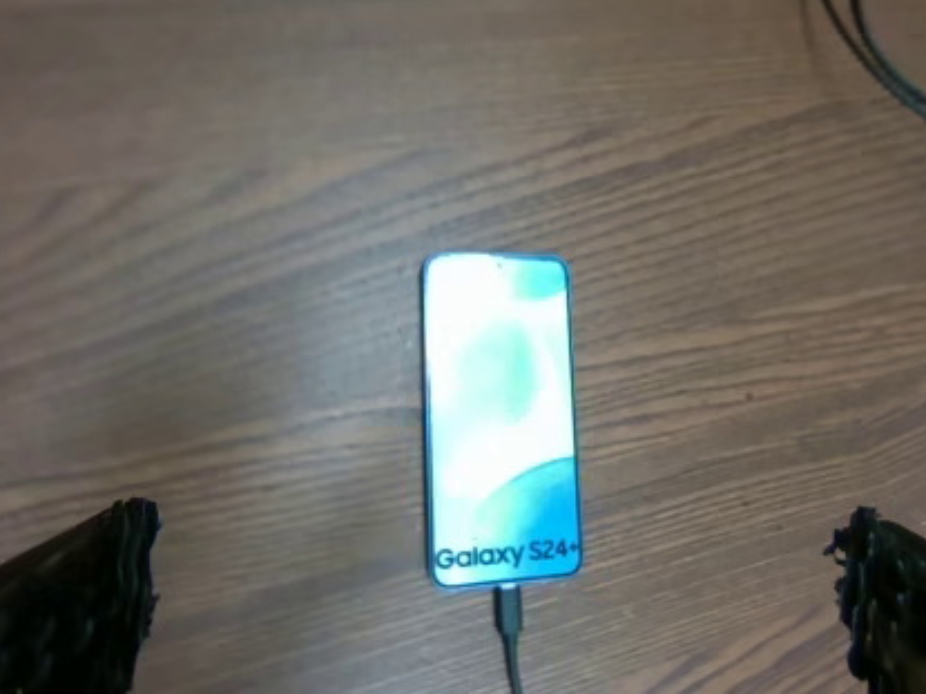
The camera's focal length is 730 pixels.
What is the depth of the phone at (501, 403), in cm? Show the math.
Physical size ≈ 15.6 cm
Endpoints: (497, 256), (506, 582)
Size in the image = √((506 - 497)² + (582 - 256)²) = 326 px
Depth = focal length · physical size / size in the image = 730 · 15.6 / 326 = 34.9 cm
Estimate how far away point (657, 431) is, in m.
0.384
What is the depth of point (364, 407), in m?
0.343
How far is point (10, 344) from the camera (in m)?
0.305
